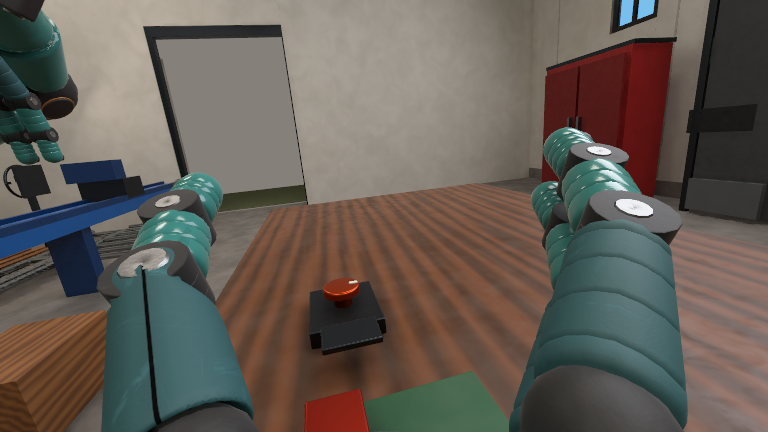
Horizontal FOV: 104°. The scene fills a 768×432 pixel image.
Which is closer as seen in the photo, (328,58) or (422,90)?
(328,58)

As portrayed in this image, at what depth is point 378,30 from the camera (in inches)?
221.21

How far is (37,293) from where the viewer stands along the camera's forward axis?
2.932 m

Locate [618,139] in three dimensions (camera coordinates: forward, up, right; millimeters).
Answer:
(3818, 957, 2933)

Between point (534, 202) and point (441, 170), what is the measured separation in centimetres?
654.3

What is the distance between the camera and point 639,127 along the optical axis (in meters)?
3.803

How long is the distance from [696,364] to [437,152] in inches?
248.09

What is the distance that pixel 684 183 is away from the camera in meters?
3.558

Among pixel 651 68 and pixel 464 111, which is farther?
pixel 464 111

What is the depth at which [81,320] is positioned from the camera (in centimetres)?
161.6

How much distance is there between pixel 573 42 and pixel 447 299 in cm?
672.1

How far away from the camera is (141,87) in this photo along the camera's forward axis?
4.989 metres

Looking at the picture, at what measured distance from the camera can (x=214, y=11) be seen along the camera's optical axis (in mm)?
4992

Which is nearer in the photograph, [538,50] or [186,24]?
[186,24]

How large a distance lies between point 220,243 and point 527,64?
6717mm

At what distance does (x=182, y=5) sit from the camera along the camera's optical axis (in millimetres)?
4879

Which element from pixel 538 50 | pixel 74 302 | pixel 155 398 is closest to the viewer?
pixel 155 398

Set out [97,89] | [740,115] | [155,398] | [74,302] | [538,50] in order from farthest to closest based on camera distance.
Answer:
1. [538,50]
2. [97,89]
3. [740,115]
4. [74,302]
5. [155,398]

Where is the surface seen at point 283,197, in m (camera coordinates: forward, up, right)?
(7.349, 0.445, -2.419)

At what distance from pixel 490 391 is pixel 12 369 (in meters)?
1.959

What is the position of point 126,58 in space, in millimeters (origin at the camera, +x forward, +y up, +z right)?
(4863, 2509, -4102)

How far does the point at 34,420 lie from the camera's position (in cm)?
124.3

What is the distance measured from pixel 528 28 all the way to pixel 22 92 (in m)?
7.770
